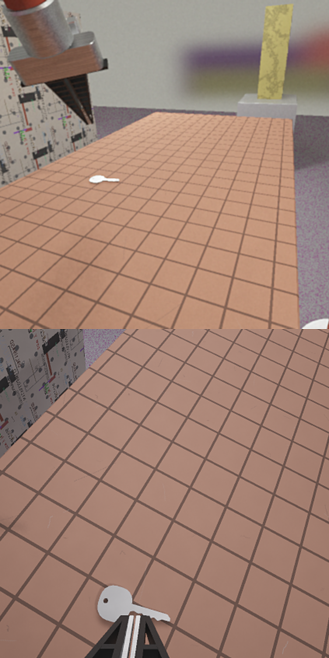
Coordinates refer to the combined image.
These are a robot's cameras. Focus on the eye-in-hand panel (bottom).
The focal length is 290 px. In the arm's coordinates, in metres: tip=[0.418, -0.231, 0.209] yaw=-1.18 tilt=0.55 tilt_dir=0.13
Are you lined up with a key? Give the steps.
Key: at (123, 605)
Where the gripper would land: (122, 624)
Gap right in the image: about -0.001 m
Gap up in the image: about 0.013 m
Image right, in the arm's axes = (cos(yaw), sin(yaw)) = (cos(-1.18), sin(-1.18)) = (0.381, -0.925)
Image up, in the arm's axes = (-sin(yaw), cos(yaw)) = (0.925, 0.381)
Move = gap right * image right + gap up * image up = -0.001 * (0.381, -0.925) + 0.013 * (0.925, 0.381) = (0.012, 0.006) m
Goal = tip + move = (0.418, -0.231) + (0.012, 0.006) = (0.430, -0.225) m
Length of the move = sqrt(0.012^2 + 0.006^2) = 0.013 m
Lined up (within 0.02 m)? 0.013 < 0.02, so yes
